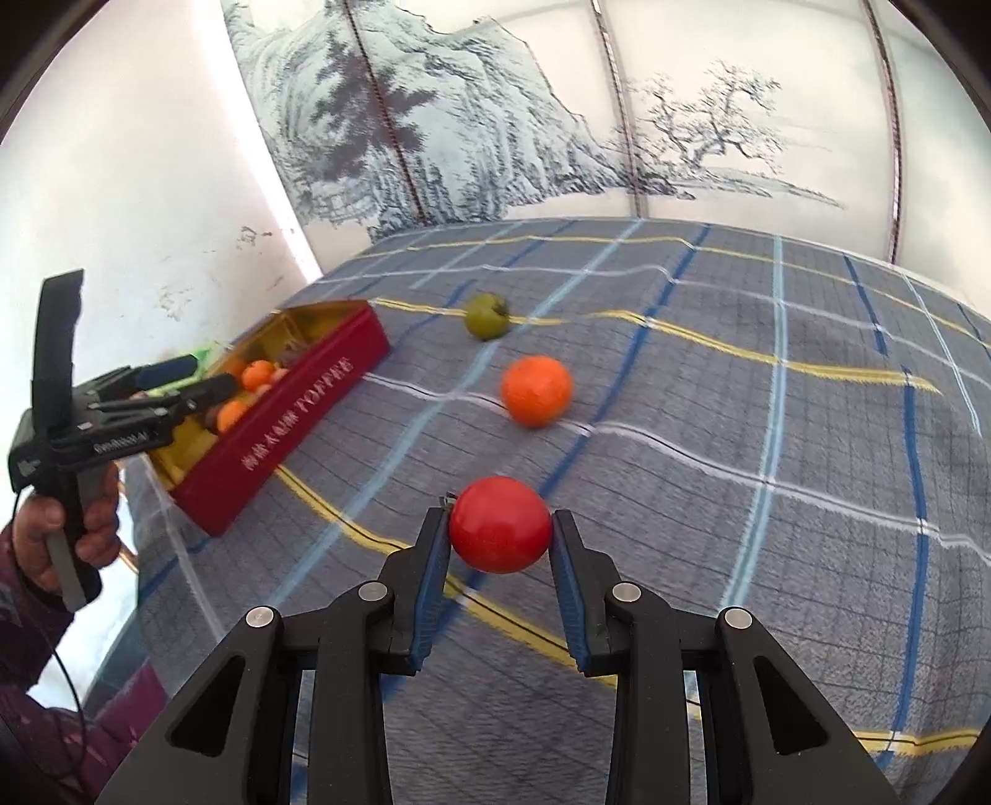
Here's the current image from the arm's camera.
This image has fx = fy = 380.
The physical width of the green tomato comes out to 4 cm.
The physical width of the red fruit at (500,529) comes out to 3 cm.
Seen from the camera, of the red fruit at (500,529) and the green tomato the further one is the green tomato.
